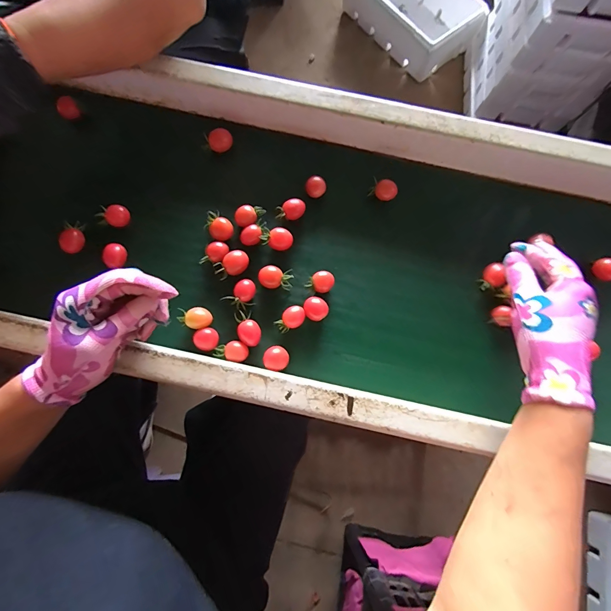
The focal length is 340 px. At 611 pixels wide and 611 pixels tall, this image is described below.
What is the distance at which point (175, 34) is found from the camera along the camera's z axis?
420mm

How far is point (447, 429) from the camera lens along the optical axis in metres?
0.326

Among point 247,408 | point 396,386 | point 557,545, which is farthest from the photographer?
point 247,408

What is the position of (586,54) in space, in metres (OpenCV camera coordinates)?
(0.653, -0.584, 0.788)

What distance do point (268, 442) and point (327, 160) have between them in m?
0.433

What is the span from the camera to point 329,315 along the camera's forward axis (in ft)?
1.314

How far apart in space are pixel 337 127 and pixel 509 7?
2.943 feet

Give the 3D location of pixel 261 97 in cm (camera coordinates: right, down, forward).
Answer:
(-5.2, -24.6, 40.2)

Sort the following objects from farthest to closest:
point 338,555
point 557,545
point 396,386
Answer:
1. point 338,555
2. point 396,386
3. point 557,545

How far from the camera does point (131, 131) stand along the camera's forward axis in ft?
1.515

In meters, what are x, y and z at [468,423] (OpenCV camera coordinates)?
(0.158, 0.114, 0.328)

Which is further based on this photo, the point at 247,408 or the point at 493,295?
the point at 247,408

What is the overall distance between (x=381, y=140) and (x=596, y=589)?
111.6 cm

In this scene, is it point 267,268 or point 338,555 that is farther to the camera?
point 338,555

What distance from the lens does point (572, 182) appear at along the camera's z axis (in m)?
0.421

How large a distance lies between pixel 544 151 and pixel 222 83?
384 millimetres

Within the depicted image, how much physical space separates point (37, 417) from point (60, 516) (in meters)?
0.093

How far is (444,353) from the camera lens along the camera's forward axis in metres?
0.400

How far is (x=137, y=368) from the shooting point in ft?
1.092

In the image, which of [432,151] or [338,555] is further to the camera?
[338,555]

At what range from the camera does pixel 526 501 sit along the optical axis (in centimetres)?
25.5

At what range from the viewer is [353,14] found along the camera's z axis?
1143mm

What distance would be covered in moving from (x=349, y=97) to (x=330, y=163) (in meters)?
0.076
